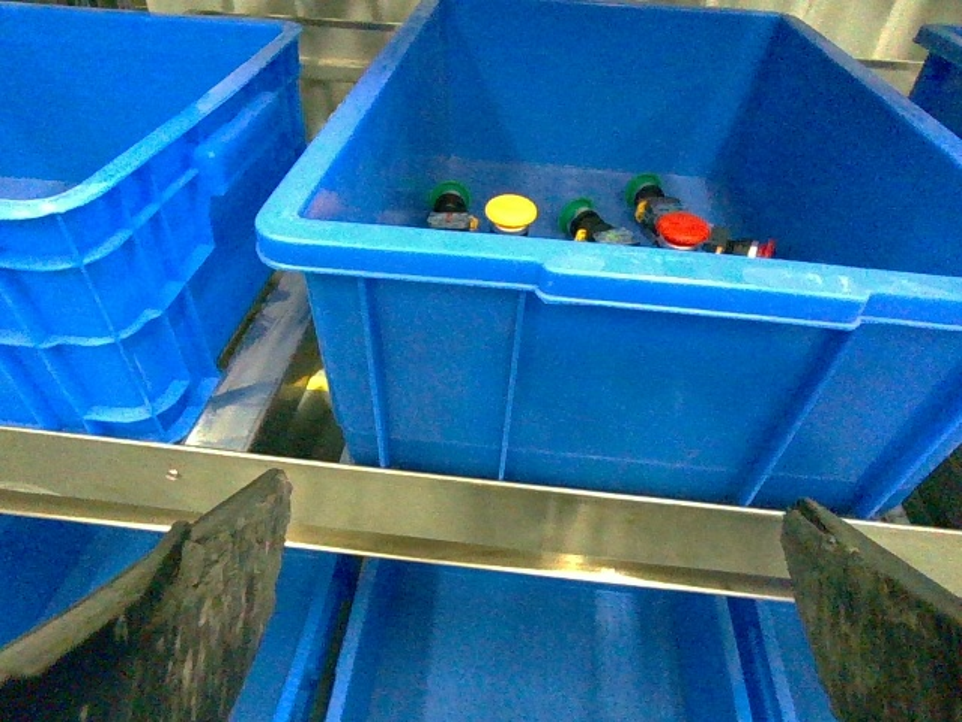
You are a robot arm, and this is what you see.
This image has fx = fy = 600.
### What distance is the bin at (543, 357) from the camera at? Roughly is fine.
Maybe 267mm.

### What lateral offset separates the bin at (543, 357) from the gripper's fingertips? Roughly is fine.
It's 21mm right.

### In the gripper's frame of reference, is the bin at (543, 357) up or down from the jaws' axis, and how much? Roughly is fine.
Move the gripper 59mm down.

